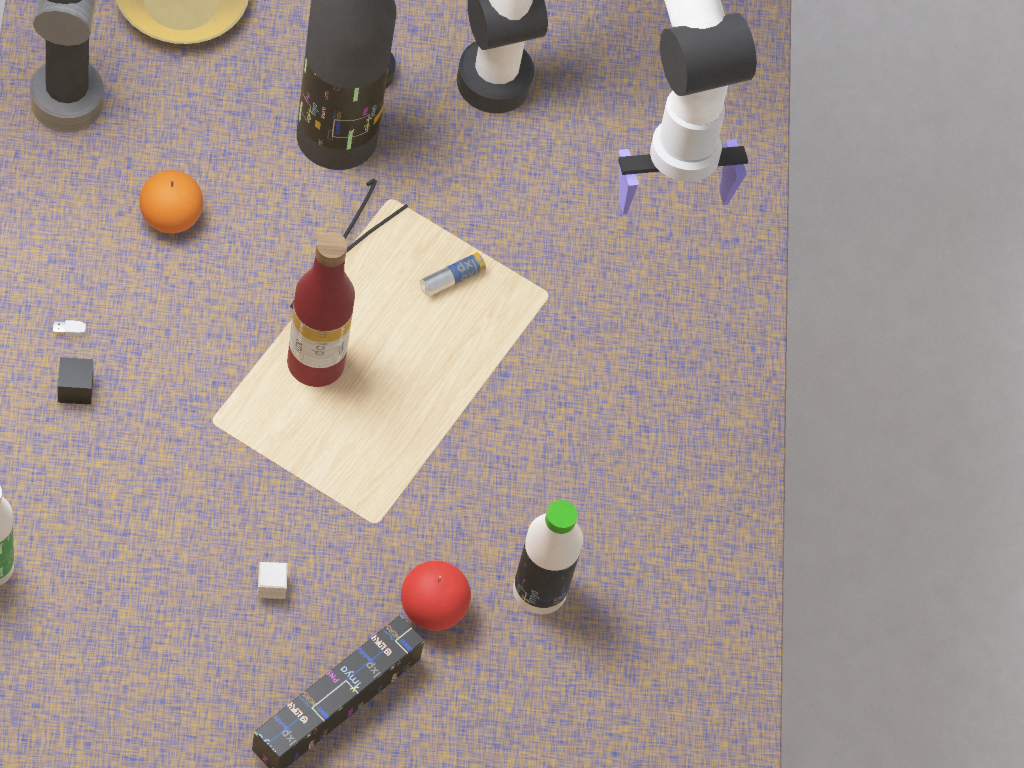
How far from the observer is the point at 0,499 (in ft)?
10.186

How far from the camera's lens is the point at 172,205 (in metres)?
3.402

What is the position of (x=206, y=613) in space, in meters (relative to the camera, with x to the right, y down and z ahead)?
(-0.302, 0.227, 3.242)

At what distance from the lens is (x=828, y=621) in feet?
13.855

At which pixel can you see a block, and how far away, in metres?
[75, 380], 3.313 metres

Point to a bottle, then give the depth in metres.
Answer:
(322, 316), 3.258 metres

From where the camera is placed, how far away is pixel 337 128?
344.5cm

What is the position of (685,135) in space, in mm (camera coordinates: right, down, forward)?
(159, -228, 3003)

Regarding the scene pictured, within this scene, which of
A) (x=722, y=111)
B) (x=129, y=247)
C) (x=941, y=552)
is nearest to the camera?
(x=722, y=111)

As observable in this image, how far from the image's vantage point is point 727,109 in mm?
3614

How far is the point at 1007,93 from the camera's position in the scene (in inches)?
183.78

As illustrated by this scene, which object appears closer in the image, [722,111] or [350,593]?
[722,111]

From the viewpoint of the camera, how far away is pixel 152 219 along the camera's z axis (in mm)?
3414

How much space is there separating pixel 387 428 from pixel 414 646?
0.887 ft

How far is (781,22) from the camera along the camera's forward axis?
3680mm

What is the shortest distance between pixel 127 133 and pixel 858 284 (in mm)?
1323

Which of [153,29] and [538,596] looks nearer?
[538,596]

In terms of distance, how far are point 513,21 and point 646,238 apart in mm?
275

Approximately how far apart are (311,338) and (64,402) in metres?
0.265
